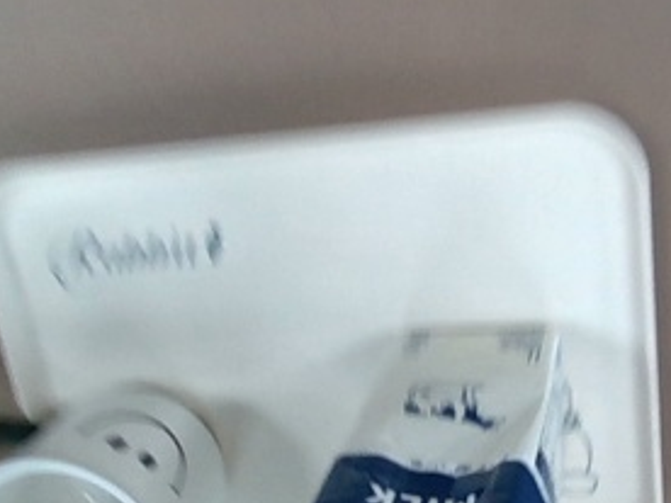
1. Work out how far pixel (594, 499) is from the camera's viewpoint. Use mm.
433
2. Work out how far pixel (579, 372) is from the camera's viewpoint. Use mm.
418
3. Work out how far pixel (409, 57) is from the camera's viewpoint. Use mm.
400
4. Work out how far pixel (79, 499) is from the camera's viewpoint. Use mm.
451
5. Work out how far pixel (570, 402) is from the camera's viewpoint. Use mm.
423
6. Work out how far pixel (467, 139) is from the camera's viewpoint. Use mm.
400
